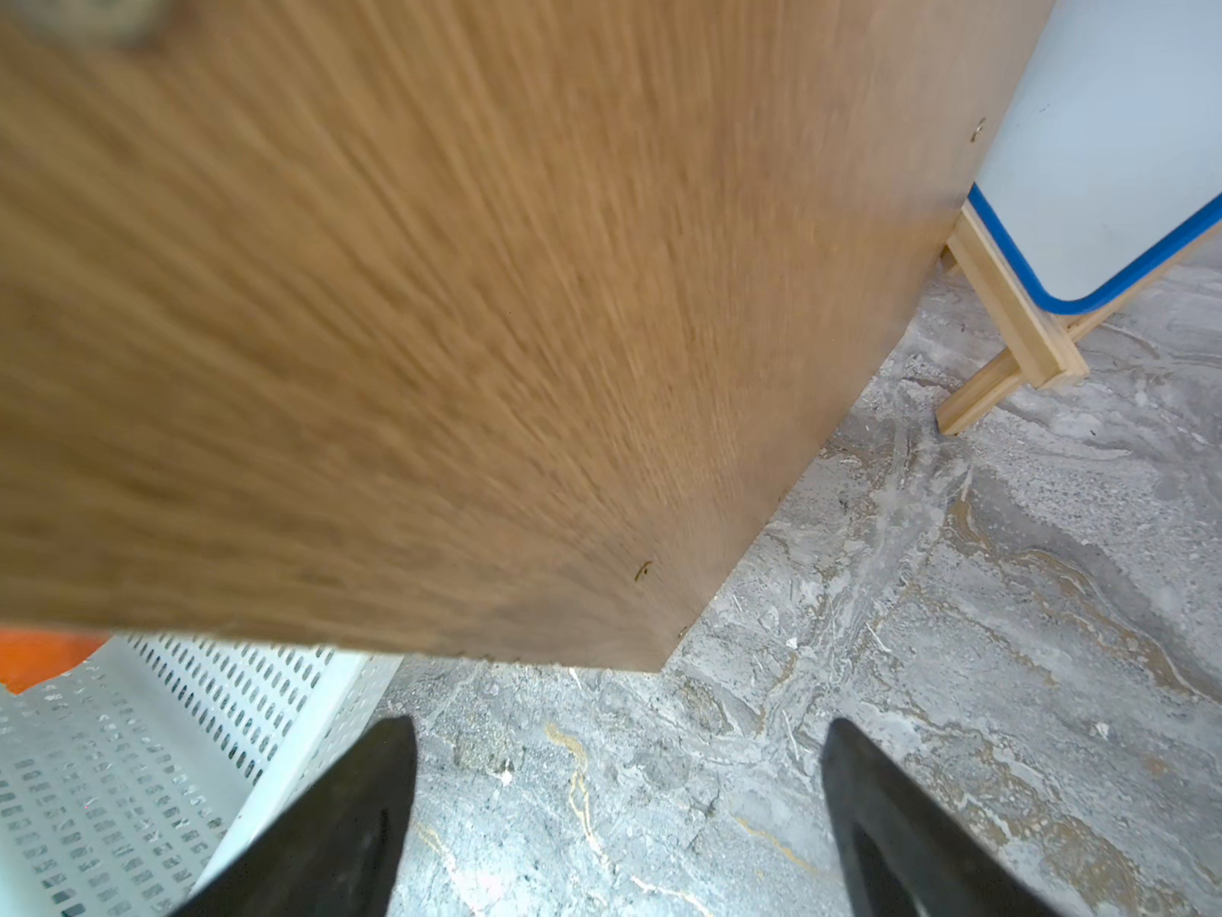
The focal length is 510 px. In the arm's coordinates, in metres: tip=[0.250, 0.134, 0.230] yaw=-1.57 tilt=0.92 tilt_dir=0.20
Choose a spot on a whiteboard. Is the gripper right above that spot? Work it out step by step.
Whiteboard: pixel (1174, 100)
Spot straight below the gripper: (722, 719)
Offset right in the picture ≈ 0.194 m
Offset up in the picture ≈ 0.200 m
Picture right, in the arm's axes = (cos(yaw), sin(yaw)) = (cos(-1.57), sin(-1.57)) = (0.001, -1.000)
Picture up, in the arm's axes = (-sin(yaw), cos(yaw)) = (1.000, 0.001)
Move = offset right * picture right + offset up * picture up = 0.194 * (0.001, -1.000) + 0.200 * (1.000, 0.001) = (0.200, -0.194) m
Target = tip + move = (0.250, 0.134) + (0.200, -0.194) = (0.450, -0.060) m
Length of the move = sqrt(0.200^2 + (-0.194)^2) = 0.279 m
Lined up (within 0.02 m)? 0.279 >= 0.02, so no
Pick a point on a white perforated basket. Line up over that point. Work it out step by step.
White perforated basket: pixel (99, 788)
Spot straight below the gripper: (722, 719)
Offset right in the picture ≈ -0.388 m
Offset up in the picture ≈ -0.043 m
Picture right, in the arm's axes = (cos(yaw), sin(yaw)) = (cos(-1.57), sin(-1.57)) = (0.001, -1.000)
Picture up, in the arm's axes = (-sin(yaw), cos(yaw)) = (1.000, 0.001)
Move = offset right * picture right + offset up * picture up = -0.388 * (0.001, -1.000) + (-0.043) * (1.000, 0.001) = (-0.043, 0.388) m
Target = tip + move = (0.250, 0.134) + (-0.043, 0.388) = (0.207, 0.522) m
Length of the move = sqrt((-0.043)^2 + 0.388^2) = 0.390 m
Lined up before moving (within 0.02 m)? 0.390 >= 0.02, so no
